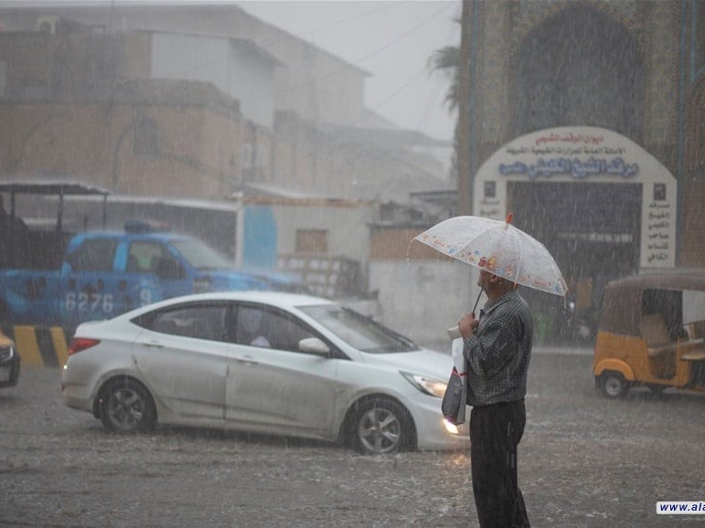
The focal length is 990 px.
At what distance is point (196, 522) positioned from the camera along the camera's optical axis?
6649 millimetres

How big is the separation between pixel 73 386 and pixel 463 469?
4.19m

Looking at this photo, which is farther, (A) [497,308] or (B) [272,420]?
(B) [272,420]

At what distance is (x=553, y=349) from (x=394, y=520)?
16.5m

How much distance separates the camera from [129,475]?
8.15m

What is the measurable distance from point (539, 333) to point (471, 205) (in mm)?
4540

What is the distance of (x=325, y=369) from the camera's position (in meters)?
9.26

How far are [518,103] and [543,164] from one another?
1.77 meters

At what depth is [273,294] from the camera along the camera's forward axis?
10374 mm

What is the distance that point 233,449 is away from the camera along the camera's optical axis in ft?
31.1

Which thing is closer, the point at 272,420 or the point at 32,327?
the point at 272,420

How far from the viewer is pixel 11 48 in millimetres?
38537

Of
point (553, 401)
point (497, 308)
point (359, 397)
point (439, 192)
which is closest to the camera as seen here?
point (497, 308)

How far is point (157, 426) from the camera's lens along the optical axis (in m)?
10.6

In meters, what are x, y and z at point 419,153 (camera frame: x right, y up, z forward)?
(4.04, 6.73, 59.96)

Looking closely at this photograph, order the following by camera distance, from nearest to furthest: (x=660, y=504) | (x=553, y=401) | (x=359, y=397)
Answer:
(x=660, y=504) < (x=359, y=397) < (x=553, y=401)

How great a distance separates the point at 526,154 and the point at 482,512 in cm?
2130

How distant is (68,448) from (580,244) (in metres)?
19.3

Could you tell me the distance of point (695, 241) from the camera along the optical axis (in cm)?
2452

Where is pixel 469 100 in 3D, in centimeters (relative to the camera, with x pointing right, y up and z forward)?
(309, 431, 2613)

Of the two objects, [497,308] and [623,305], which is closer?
[497,308]

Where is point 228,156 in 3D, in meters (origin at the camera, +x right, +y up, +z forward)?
(-4.90, 4.24, 38.83)

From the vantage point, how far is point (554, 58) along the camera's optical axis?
1008 inches
